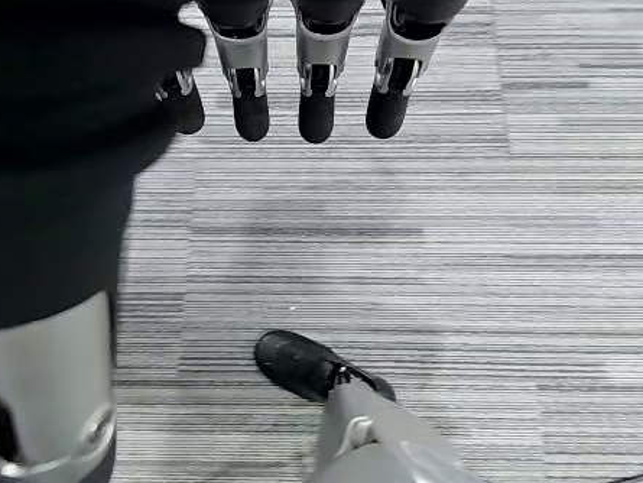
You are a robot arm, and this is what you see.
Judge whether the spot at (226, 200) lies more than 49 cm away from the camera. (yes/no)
Yes
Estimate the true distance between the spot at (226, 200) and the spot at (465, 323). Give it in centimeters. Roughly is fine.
36 cm
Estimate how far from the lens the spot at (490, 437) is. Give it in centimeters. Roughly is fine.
58 cm
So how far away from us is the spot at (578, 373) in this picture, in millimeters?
606 mm
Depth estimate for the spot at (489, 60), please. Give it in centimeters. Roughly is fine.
70 cm
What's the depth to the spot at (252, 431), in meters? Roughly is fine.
0.57 m
